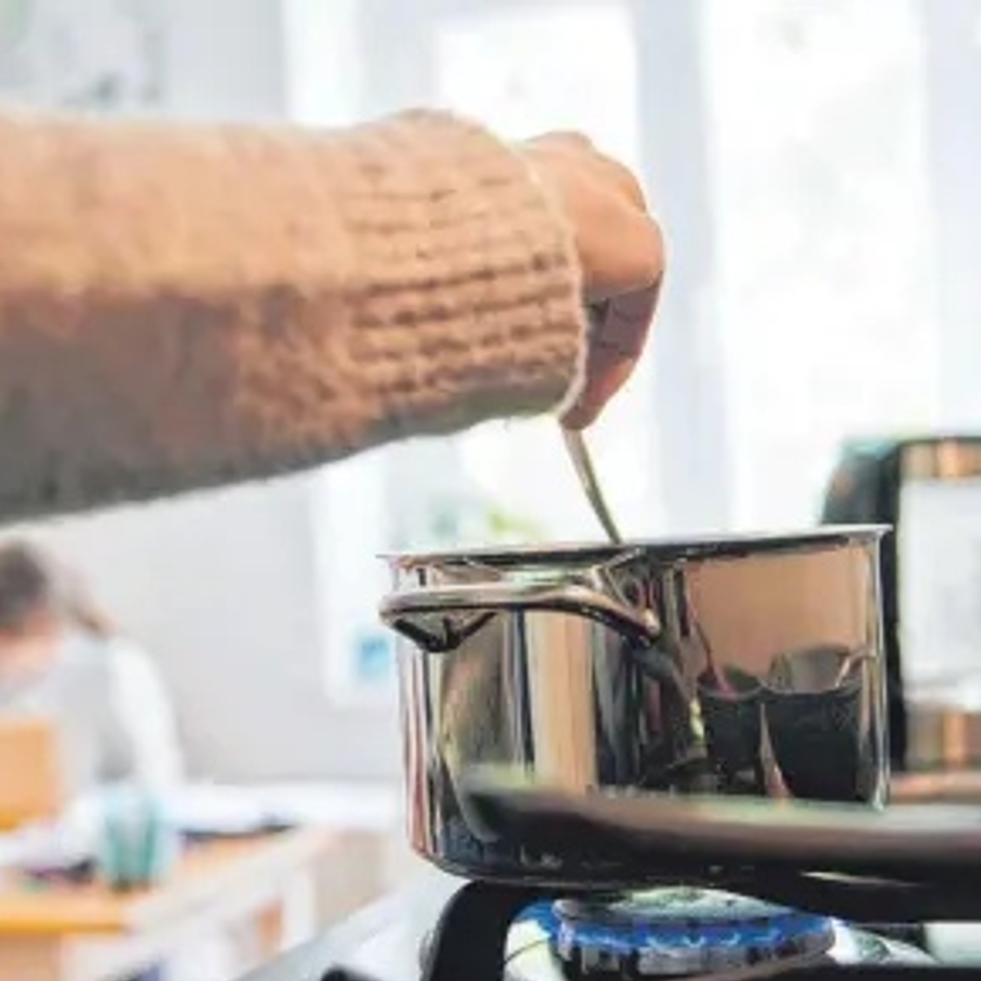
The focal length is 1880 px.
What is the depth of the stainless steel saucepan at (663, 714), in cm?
59.5
